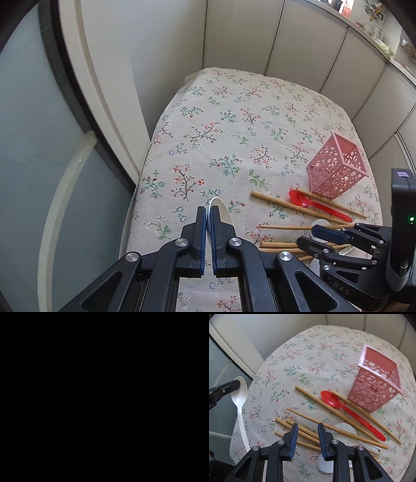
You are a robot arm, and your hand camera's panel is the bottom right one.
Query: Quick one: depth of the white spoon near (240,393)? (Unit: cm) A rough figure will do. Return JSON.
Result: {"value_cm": 12}
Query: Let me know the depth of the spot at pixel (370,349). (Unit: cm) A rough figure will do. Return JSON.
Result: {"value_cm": 11}
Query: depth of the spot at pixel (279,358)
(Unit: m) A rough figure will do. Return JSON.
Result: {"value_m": 0.27}
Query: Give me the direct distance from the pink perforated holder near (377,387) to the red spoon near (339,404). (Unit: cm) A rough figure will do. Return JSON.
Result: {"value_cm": 9}
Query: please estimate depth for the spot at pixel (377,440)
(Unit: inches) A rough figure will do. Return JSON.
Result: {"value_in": 5}
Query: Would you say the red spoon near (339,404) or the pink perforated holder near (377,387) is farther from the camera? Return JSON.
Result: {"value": "red spoon"}
